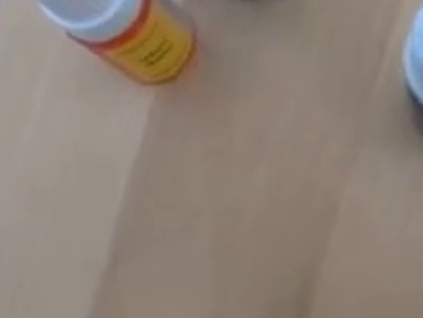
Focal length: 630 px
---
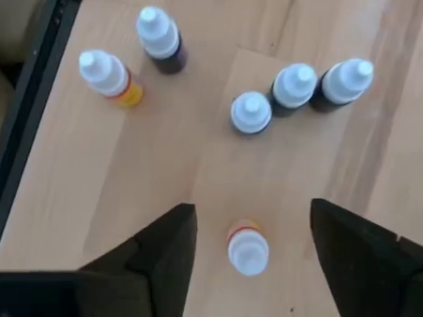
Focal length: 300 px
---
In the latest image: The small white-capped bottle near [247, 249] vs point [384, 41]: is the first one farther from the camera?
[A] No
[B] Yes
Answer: [A]
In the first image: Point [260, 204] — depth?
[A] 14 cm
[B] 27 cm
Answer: [A]
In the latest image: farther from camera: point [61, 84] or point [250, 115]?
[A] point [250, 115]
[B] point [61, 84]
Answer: [B]
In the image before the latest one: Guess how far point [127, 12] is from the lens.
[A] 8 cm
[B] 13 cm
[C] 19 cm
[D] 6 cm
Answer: [B]
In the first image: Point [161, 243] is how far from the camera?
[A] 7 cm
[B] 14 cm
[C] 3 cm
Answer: [B]
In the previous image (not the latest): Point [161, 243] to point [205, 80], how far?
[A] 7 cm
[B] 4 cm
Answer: [B]
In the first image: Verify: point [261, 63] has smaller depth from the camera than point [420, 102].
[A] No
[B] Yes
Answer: [A]
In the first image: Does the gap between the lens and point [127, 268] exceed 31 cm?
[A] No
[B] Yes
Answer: [A]
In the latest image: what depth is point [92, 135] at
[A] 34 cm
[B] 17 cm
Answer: [B]
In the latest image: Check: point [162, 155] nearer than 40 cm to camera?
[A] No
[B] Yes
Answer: [B]
